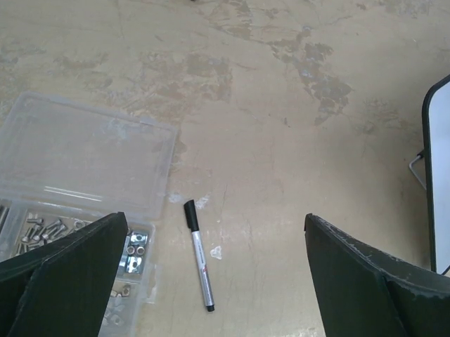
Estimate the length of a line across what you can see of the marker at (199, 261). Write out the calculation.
True size ≈ 13.9 cm
Opposite edges: (188, 202), (209, 311)
Apparent size = √((209 − 188)² + (311 − 202)²) = 111 px
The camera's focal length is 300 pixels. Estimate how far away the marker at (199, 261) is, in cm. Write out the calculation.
Distance = focal length × true size / apparent size = 300 × 13.9 / 111 = 37.6 cm
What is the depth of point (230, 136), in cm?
45.3
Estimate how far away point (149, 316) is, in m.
0.357
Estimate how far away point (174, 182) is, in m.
0.411
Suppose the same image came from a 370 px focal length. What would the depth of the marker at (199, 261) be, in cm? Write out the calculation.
Distance = focal length × true size / apparent size = 370 × 13.9 / 111 = 46.3 cm
